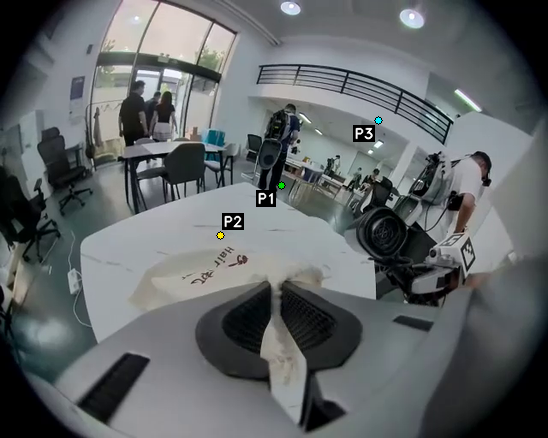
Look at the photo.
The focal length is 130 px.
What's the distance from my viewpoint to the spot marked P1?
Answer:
Approximately 3.26m.
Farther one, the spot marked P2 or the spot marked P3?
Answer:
The spot marked P3.
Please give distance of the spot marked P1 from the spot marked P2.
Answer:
Approximately 3.08m.
